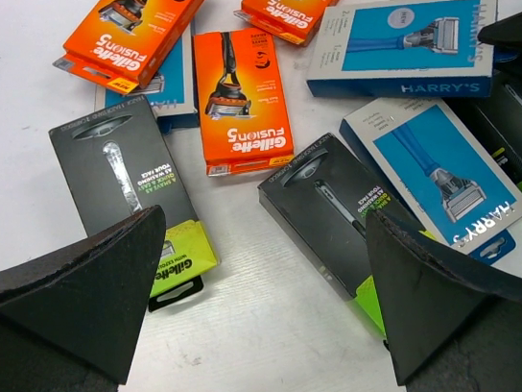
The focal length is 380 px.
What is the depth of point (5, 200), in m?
0.414
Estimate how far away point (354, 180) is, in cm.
37.3
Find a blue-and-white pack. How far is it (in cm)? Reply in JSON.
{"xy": [408, 46], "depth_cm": 41.4}
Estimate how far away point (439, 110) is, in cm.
42.2
